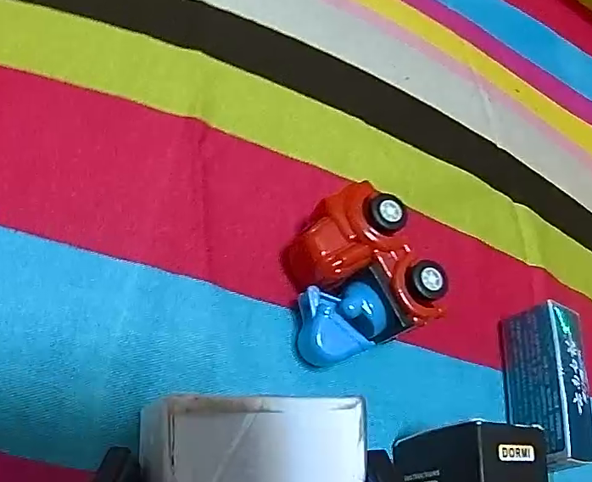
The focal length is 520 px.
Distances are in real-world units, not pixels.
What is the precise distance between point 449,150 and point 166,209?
17.1cm

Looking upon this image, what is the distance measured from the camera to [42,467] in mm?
113

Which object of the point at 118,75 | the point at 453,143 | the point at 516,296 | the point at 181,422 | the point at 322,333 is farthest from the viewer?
the point at 453,143

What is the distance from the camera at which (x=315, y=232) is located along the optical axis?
0.167m

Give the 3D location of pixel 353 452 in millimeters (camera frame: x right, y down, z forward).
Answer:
(13, 44, 102)

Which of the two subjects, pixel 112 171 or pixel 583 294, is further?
pixel 583 294

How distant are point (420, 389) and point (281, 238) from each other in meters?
0.076

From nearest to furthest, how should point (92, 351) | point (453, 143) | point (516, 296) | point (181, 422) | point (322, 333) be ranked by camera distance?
point (181, 422) < point (92, 351) < point (322, 333) < point (516, 296) < point (453, 143)

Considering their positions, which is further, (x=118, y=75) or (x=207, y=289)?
(x=118, y=75)

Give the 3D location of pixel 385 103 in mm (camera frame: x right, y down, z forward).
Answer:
(48, -73, 269)

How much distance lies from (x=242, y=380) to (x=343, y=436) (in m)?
0.057

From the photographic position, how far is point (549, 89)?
0.433m

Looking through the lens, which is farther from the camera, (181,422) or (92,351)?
(92,351)

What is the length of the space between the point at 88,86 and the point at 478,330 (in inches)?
7.45

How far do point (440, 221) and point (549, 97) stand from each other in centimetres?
27.5

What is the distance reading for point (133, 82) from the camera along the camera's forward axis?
0.626ft

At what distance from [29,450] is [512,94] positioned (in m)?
0.398

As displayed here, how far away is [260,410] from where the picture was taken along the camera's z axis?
3.87 inches

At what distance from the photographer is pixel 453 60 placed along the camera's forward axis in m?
0.349

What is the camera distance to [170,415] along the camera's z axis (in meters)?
0.092

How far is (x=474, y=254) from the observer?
0.245m

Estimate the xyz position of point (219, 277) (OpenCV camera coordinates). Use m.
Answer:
(-0.025, 0.012, 0.167)

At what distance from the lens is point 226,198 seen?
184 millimetres
